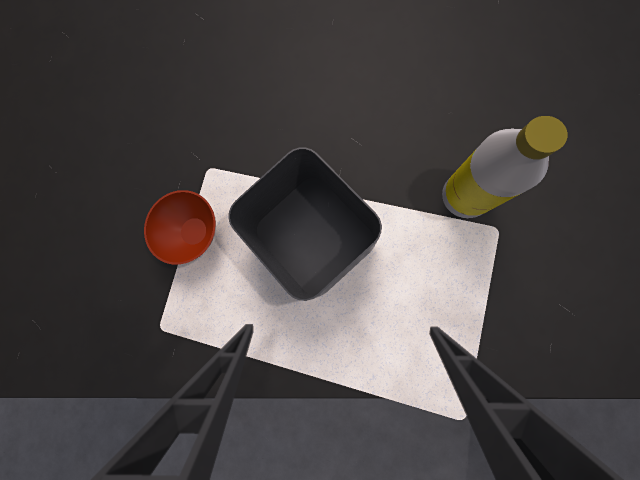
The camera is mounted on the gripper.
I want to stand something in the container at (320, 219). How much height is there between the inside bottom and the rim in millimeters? 89 millimeters
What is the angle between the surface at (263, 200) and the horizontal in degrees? 90 degrees
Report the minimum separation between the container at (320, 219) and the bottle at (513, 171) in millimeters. 99 millimeters
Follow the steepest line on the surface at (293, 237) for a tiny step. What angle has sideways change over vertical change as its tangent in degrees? 90 degrees
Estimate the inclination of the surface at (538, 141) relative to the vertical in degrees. 90 degrees
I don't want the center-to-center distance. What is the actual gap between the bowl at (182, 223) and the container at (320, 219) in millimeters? 41 millimeters
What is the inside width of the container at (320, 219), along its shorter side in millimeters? 117 millimeters
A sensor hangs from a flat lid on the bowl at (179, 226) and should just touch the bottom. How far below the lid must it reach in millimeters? 34 millimeters
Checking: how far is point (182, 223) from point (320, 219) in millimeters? 195 millimeters
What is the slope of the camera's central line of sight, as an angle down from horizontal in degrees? 80 degrees
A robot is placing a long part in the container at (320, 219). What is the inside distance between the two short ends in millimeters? 131 millimeters
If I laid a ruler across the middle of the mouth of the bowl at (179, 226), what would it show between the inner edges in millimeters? 92 millimeters
